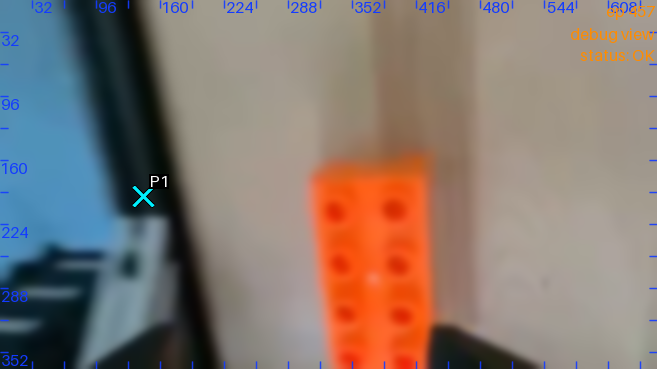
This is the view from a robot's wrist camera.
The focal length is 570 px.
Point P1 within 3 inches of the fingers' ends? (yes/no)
No.
